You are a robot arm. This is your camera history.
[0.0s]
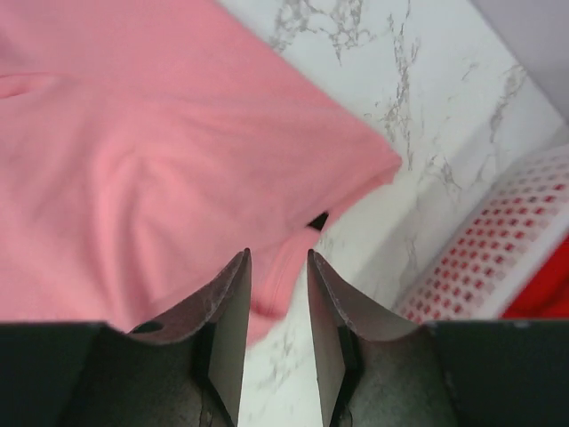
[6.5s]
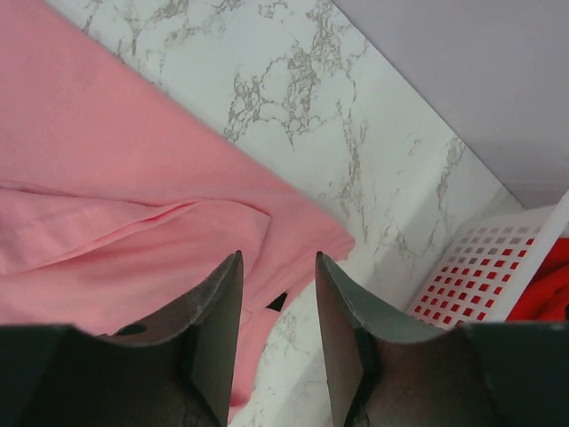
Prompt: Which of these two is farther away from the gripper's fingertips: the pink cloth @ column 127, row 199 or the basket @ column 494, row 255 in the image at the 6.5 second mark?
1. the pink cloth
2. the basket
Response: 2

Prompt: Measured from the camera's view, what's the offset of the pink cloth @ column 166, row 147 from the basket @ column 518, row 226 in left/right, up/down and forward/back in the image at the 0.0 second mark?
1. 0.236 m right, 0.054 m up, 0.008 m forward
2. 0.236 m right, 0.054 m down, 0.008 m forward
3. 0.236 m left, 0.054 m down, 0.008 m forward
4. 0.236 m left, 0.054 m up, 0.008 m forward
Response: 4

